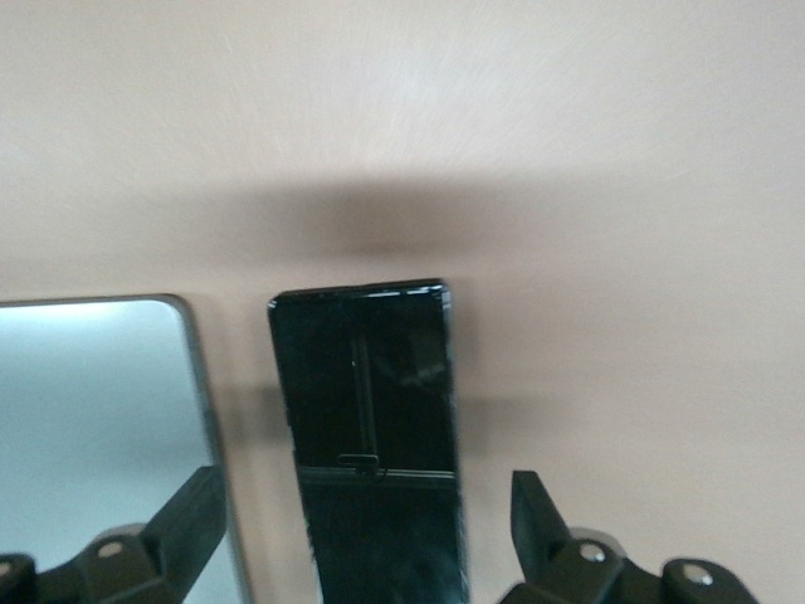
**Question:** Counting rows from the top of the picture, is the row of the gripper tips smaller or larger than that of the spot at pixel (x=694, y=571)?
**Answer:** Smaller.

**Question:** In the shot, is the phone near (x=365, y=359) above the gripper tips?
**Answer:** Yes.

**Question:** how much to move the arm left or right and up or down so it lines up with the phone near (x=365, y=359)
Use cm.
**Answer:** 0.4cm to the left and 3.7cm up.

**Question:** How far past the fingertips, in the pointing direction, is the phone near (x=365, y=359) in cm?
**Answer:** Approx. 2.1cm.

